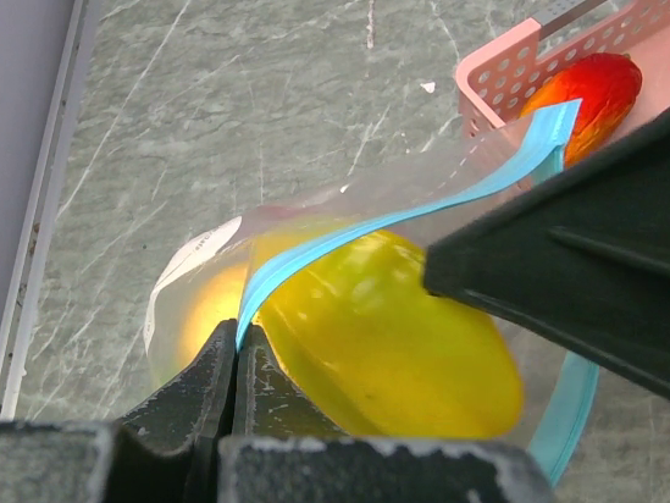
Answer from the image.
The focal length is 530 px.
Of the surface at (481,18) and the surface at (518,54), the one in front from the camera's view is the surface at (518,54).
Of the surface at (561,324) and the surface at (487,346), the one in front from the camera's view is the surface at (561,324).
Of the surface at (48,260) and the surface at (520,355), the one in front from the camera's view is the surface at (520,355).
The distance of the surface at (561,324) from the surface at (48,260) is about 420 mm.
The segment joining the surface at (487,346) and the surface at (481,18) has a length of 387 mm.
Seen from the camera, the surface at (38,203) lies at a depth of 472 mm.
